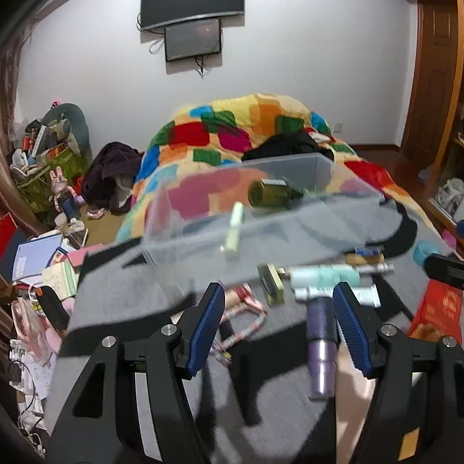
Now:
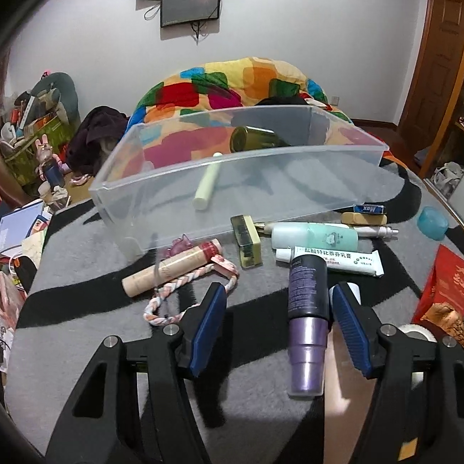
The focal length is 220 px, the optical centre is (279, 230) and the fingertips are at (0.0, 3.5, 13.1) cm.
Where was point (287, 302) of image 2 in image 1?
[305, 330]
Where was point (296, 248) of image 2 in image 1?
[310, 288]
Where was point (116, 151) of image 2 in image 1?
[149, 205]
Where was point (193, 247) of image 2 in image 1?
[228, 290]
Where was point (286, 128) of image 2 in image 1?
[295, 176]
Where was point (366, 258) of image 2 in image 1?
[366, 292]
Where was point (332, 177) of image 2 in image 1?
[338, 221]
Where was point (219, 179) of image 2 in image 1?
[243, 229]
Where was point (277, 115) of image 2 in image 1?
[286, 165]
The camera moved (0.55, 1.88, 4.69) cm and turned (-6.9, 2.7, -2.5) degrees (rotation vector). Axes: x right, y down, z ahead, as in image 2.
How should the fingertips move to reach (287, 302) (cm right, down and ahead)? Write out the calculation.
In image 1: (305, 330)
Lens distortion: small
Corrected for the turn = (305, 330) rotated by (6.9, -2.7, 2.5) degrees = (290, 300)
Parallax in x = 290 - 287 = 3 px, too small to triangulate
Depth ≈ 14.6 cm
Right of the camera = (x - centre x) * depth / focal length = (287 - 279) * 14.6 / 220 = 0.5 cm
Down from the camera = (y - centre y) * depth / focal length = (302 - 230) * 14.6 / 220 = 4.8 cm
Offset = (right, down, depth) - fingertips = (0.5, 4.8, 14.6) - (0.0, 3.5, 13.1) = (0.5, 1.3, 1.5) cm
Would the fingertips close on that exact spot? maybe
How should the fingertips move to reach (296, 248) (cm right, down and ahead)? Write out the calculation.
In image 1: (310, 288)
Lens distortion: too large to triangulate
Depth ≈ 16.3 cm
Right of the camera = (x - centre x) * depth / focal length = (296 - 279) * 16.3 / 220 = 1.3 cm
Down from the camera = (y - centre y) * depth / focal length = (248 - 230) * 16.3 / 220 = 1.3 cm
Offset = (right, down, depth) - fingertips = (1.3, 1.3, 16.3) - (0.0, 3.5, 13.1) = (1.3, -2.2, 3.2) cm
Would the fingertips close on that exact spot? no
